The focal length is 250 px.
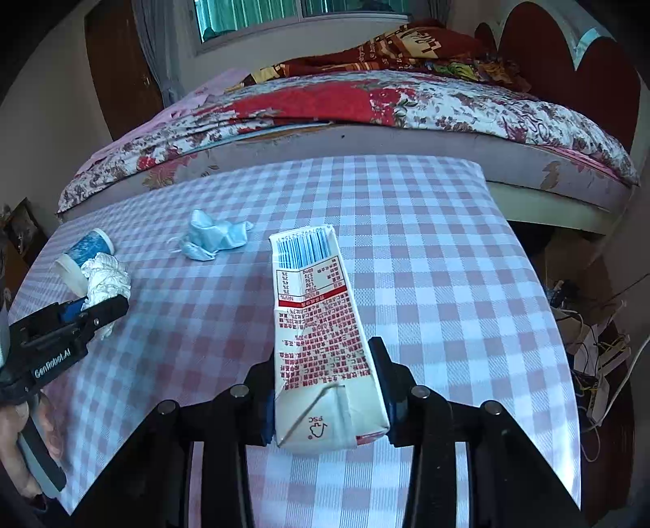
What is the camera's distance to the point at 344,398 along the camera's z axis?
0.246ft

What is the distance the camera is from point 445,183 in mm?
253

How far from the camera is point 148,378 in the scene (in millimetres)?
149

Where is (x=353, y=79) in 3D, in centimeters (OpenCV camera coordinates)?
(6.3, -47.3, 44.7)

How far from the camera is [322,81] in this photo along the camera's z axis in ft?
1.57

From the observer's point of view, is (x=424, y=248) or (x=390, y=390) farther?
(x=424, y=248)

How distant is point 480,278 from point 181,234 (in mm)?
313

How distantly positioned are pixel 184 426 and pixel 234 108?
50.3 cm

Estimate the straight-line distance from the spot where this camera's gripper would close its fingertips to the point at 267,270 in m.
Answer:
0.10

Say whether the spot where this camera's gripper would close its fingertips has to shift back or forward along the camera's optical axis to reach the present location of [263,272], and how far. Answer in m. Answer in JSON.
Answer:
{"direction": "forward", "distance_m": 0.072}

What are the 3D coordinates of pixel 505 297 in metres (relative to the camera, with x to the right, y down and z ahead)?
(0.133, 0.013, 0.151)

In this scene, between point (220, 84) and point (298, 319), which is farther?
point (220, 84)

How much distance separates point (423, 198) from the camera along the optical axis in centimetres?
23.7

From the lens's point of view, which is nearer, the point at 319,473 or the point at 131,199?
the point at 319,473

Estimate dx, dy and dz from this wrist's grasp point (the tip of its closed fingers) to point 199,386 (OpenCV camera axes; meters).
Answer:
(-0.088, 0.036, 0.014)

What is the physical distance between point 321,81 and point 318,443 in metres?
0.69

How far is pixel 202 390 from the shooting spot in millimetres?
141

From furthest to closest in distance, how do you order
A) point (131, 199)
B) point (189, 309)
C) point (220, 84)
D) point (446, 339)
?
point (220, 84)
point (131, 199)
point (189, 309)
point (446, 339)

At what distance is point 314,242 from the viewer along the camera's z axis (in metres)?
0.13

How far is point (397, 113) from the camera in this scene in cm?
32.0

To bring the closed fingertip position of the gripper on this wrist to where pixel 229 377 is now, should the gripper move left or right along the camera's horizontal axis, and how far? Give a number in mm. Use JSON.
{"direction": "left", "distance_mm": 65}

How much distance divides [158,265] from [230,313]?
0.436 ft

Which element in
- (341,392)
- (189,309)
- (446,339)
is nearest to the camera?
(341,392)

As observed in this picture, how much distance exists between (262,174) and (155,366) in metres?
0.28

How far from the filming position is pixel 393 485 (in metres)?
0.09

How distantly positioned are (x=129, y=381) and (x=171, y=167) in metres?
0.44

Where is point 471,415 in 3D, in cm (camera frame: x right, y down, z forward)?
(5.1, 4.8, 6.8)
